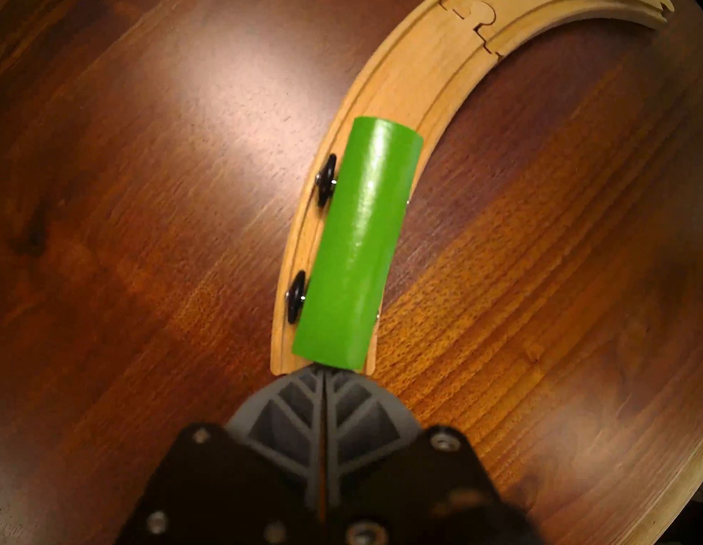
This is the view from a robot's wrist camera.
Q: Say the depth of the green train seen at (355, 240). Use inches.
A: 4.5 in.
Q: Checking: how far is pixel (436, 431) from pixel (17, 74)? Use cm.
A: 22.2 cm.
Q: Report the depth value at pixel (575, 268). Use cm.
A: 15.8 cm.
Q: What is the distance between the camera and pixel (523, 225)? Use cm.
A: 15.4 cm.
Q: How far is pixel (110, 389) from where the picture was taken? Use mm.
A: 130 mm.
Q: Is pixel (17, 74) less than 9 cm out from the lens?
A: No.
